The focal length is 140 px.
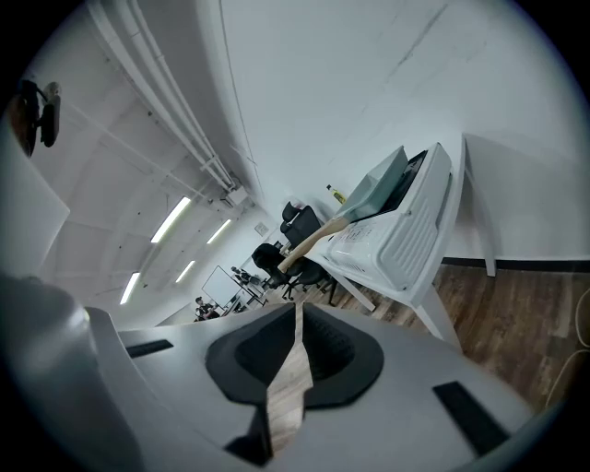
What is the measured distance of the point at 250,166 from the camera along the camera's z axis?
97.79 inches

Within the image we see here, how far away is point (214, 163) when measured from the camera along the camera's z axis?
2.258m

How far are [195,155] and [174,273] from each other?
523.8 centimetres

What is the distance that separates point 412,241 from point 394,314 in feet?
3.478

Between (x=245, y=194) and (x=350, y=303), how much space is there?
4.485 m

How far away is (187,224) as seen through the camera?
399.7 centimetres

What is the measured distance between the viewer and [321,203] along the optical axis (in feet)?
5.390

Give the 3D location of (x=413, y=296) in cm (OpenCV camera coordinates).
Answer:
(16.2, 8.5, 15.3)

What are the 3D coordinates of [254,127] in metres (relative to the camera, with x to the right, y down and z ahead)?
(-0.461, -1.165, 1.238)

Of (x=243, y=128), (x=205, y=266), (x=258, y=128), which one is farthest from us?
(x=205, y=266)

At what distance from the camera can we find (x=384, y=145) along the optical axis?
545mm

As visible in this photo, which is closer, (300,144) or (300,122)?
(300,122)

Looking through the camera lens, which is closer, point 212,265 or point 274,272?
point 274,272

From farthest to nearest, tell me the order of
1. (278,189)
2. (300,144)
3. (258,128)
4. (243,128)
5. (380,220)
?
(278,189) → (243,128) → (258,128) → (300,144) → (380,220)

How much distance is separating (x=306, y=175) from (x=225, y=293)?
3401 millimetres

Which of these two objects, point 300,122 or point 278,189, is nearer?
point 300,122

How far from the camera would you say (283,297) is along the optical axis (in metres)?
3.022

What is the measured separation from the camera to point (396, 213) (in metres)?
0.182

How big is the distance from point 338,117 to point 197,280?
6589mm

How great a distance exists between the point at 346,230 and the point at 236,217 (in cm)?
563.3

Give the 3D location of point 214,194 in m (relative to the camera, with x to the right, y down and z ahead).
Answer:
(-2.637, -1.323, 3.913)

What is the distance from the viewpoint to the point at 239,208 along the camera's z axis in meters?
5.279

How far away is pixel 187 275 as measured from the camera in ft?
15.830
